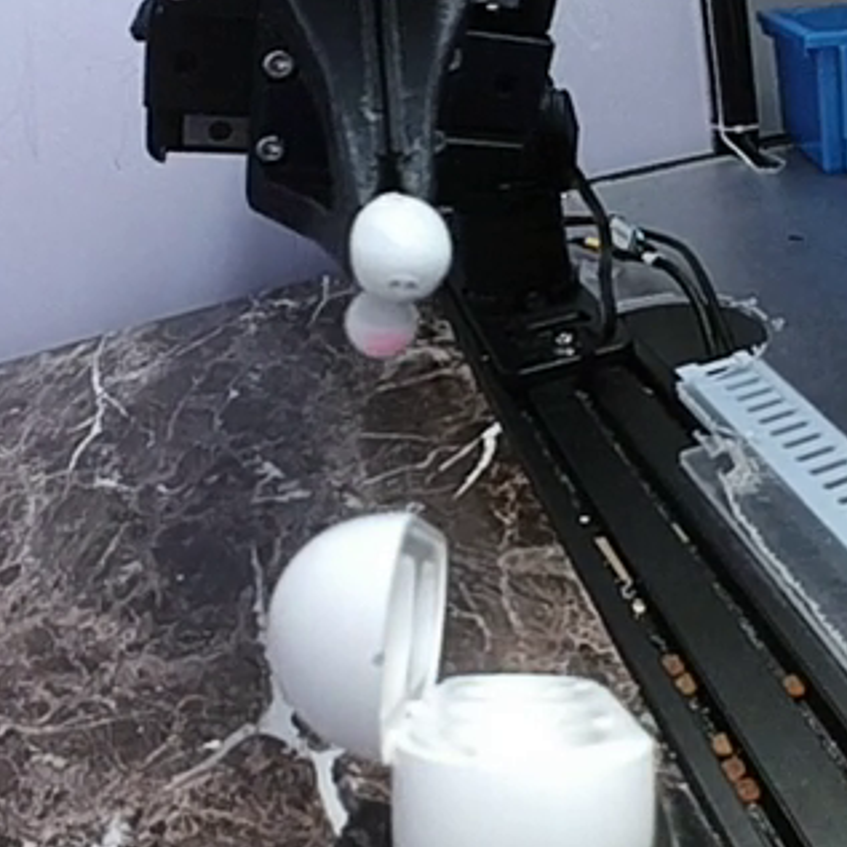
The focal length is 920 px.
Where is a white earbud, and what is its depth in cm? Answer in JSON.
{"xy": [402, 244], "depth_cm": 13.9}
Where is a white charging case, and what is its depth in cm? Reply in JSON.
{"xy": [519, 770], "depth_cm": 6.7}
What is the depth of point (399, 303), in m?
0.144
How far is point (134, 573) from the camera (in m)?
0.359
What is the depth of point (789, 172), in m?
0.690
